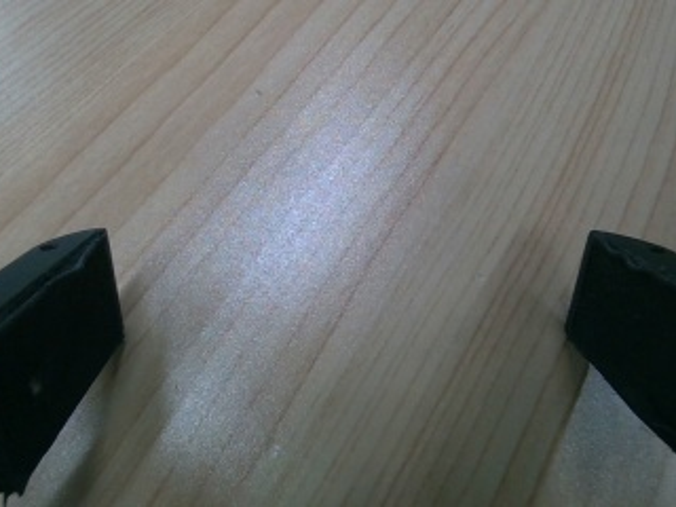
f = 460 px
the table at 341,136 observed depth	11.6 centimetres
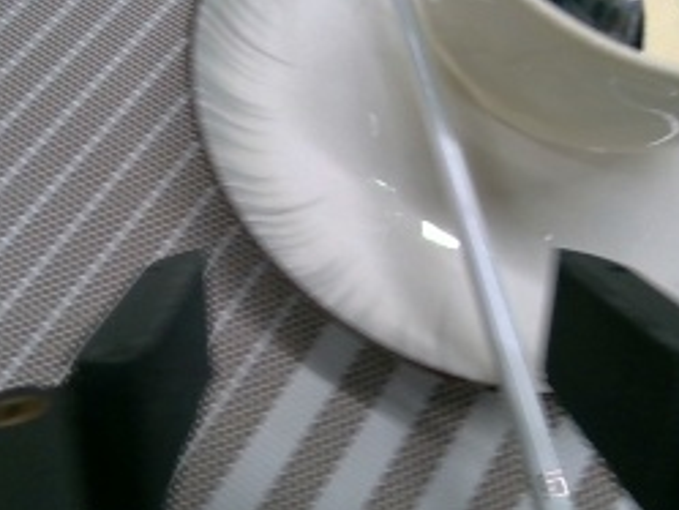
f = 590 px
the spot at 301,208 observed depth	16.2 centimetres
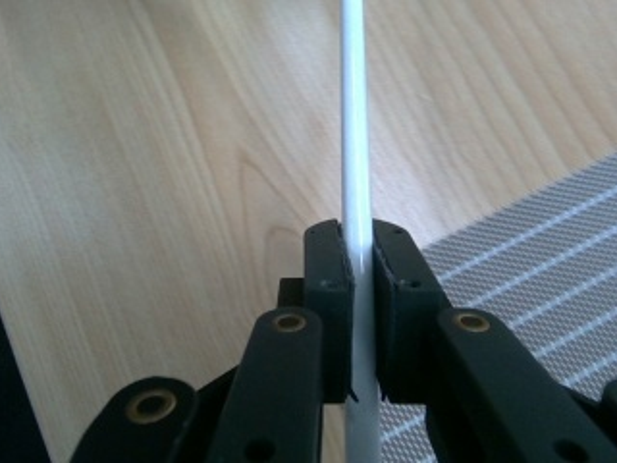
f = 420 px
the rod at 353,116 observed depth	10.6 centimetres
